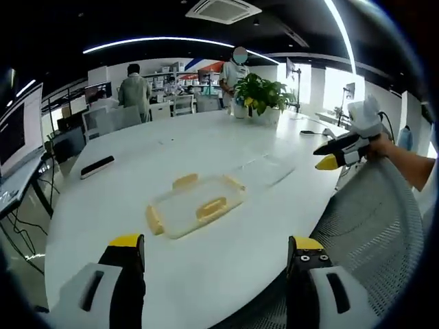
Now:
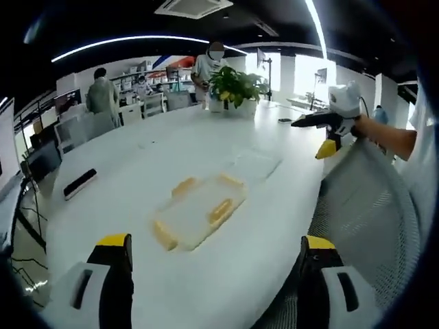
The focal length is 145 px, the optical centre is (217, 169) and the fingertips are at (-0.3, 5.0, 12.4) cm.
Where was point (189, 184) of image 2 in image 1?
[192, 180]
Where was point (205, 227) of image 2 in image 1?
[193, 220]
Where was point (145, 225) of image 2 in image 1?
[142, 211]
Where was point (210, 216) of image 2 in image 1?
[199, 210]
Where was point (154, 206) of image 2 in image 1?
[155, 195]
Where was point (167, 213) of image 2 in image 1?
[164, 203]
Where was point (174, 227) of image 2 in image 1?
[164, 216]
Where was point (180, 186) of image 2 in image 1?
[181, 179]
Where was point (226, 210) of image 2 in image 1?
[218, 208]
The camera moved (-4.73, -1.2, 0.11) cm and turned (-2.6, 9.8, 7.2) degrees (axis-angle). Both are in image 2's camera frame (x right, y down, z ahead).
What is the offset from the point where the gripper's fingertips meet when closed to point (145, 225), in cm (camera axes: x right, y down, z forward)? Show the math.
Match in image 1: (142, 211)
Lens distortion: significant, but it mostly cancels in the depth
Without the rotation = (142, 211) rotated by (2.6, -9.8, -7.2) degrees = (115, 220)
Parallax in x = 115 - 145 = -30 px
Pixels from centre = 115 - 217 = -102 px
Depth = (focal length * move right - pixels from centre * move ahead) / parallax = (145 * (-4.73) - (-102) * 0.11) / (-30) = (-685.85 - (-11.22)) / (-30) = -674.63 / (-30) = 22.5 cm
Right of the camera ≈ -12.9 cm
Down from the camera ≈ 10.2 cm
Offset = (right, down, depth) - fingertips = (-12.9, 10.2, 22.5) - (-0.3, 5.0, 12.4) = (-12.6, 5.2, 10.1) cm
Between the fingers? no
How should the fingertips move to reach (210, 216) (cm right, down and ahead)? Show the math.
Match in image 1: (199, 210)
Lens distortion: small
Without the rotation = (199, 210) rotated by (2.6, -9.8, -7.2) degrees = (179, 208)
Parallax in x = 179 - 210 = -31 px
Pixels from centre = 179 - 217 = -38 px
Depth = (focal length * move right - pixels from centre * move ahead) / parallax = (145 * (-4.73) - (-38) * 0.11) / (-31) = (-685.85 - (-4.18)) / (-31) = -681.67 / (-31) = 22.0 cm
Right of the camera ≈ -1.1 cm
Down from the camera ≈ 7.4 cm
Offset = (right, down, depth) - fingertips = (-1.1, 7.4, 22.0) - (-0.3, 5.0, 12.4) = (-0.8, 2.4, 9.6) cm
Between the fingers? no
